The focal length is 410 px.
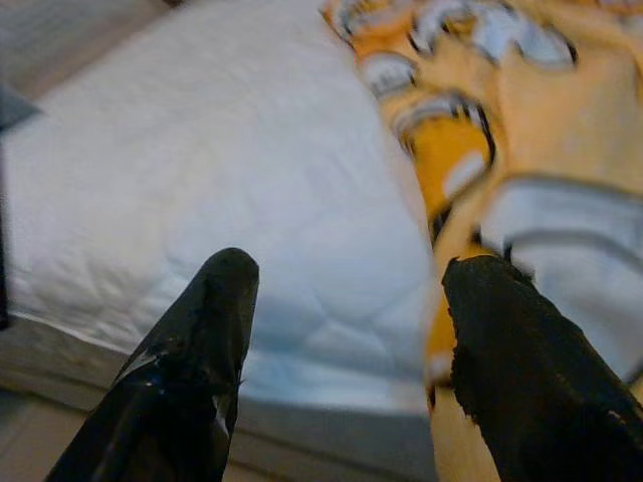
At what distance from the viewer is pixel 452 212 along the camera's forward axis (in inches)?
11.89

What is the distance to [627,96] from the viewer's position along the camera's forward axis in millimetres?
311

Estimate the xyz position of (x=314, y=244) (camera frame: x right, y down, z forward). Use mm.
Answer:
(-5, 7, 364)

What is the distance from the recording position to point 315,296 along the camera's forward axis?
342 mm

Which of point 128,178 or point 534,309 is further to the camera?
point 128,178

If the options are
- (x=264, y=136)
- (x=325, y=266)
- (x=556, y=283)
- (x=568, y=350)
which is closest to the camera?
(x=568, y=350)

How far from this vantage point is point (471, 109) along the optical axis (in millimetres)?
356

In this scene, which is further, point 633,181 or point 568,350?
point 633,181

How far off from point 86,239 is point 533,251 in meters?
0.50

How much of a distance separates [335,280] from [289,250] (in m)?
0.06

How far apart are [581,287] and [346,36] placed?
0.57 metres

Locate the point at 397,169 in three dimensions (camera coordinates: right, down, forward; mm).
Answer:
(74, -66, 389)

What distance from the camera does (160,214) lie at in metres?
0.48

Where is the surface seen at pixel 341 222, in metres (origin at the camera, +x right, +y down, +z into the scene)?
(0.019, -0.014, 0.369)

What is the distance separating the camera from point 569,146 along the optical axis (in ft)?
0.92

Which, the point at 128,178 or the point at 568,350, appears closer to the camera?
the point at 568,350

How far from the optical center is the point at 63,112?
3.012ft

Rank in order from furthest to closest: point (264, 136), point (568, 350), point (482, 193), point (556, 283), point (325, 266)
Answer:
point (264, 136) → point (325, 266) → point (482, 193) → point (556, 283) → point (568, 350)

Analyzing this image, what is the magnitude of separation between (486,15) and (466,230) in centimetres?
28.8

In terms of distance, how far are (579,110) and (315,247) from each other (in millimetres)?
232

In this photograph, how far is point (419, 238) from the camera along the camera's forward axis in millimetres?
322

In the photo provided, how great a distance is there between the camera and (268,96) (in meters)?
0.63

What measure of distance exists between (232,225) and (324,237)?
112 mm
